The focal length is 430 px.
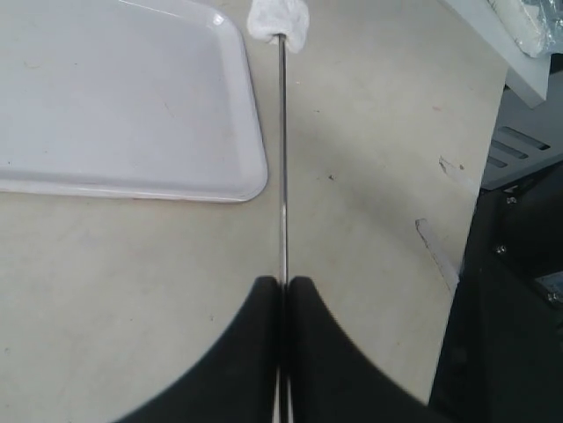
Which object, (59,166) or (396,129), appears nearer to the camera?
(59,166)

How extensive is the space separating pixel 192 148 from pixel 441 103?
35.2 centimetres

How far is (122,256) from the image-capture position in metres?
0.259

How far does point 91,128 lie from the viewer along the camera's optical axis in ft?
0.932

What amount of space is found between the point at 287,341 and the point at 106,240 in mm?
189

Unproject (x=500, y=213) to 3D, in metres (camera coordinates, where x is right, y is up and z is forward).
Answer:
(0.221, -0.022, 0.438)

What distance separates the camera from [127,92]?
0.310 m

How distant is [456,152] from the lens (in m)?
0.501

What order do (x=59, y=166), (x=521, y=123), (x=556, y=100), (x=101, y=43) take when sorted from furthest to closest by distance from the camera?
(x=521, y=123) > (x=556, y=100) > (x=101, y=43) > (x=59, y=166)

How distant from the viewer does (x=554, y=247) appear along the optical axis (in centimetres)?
38.0

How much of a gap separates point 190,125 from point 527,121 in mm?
1437

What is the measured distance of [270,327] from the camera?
0.089 meters

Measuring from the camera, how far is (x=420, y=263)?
385 mm

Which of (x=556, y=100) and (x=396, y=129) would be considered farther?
(x=556, y=100)

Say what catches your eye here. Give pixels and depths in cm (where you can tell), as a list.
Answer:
- skewer [281,159]
- tray [124,98]: 30.7 cm

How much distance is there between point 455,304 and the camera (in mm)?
382

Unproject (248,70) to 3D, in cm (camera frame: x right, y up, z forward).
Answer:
(-2.8, 10.7, 37.9)

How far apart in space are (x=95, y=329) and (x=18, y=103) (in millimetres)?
145
